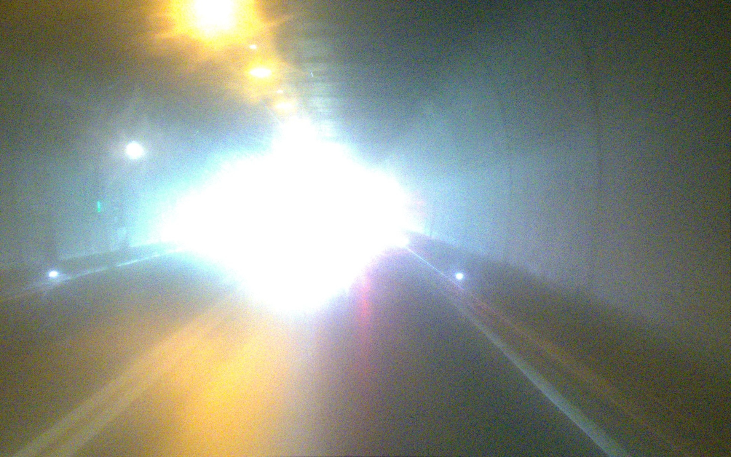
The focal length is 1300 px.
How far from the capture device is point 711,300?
12.3 meters

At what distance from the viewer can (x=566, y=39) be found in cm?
1921

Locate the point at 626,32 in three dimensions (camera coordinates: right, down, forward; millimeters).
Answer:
(3173, -2289, 15685)

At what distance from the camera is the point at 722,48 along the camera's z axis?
11960mm

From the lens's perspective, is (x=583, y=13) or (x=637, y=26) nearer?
(x=637, y=26)

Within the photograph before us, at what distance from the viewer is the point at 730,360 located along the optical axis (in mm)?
11288

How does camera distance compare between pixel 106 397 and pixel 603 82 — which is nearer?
pixel 106 397

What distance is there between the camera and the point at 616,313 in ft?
53.4

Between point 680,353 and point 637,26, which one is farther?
point 637,26

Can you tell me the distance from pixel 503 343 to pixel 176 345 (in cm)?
356

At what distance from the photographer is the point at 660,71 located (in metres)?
14.2

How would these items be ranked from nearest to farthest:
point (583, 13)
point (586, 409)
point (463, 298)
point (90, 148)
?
point (586, 409), point (583, 13), point (463, 298), point (90, 148)

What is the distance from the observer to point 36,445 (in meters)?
7.86

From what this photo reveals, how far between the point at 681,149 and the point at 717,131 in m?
1.43

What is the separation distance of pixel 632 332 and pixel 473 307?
5.41 m

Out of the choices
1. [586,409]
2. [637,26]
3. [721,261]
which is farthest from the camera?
[637,26]

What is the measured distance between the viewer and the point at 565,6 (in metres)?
18.3

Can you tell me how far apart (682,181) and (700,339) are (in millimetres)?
2125

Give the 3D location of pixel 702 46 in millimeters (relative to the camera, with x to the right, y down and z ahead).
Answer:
(3283, -1706, 12631)

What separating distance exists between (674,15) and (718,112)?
168 centimetres

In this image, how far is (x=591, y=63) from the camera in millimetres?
17672

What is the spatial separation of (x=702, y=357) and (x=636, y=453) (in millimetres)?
4247

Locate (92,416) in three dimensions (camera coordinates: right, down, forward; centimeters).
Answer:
(-191, 135, 923)
